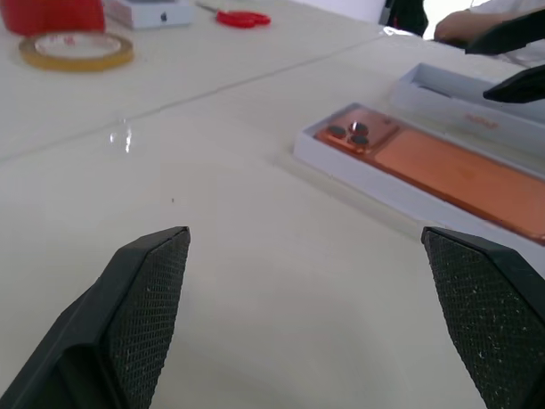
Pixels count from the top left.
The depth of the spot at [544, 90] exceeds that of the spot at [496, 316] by eight inches.
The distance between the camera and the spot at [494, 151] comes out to twelve inches.
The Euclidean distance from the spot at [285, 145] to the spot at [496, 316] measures nine inches.
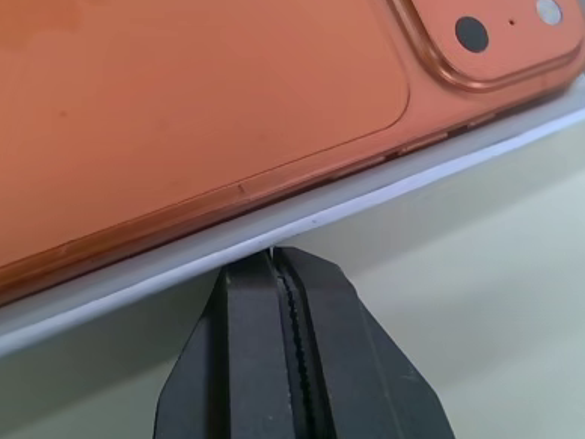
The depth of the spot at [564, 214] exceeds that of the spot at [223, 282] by two inches.
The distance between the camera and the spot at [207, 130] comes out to three inches.
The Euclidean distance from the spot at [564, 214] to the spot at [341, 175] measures three inches.
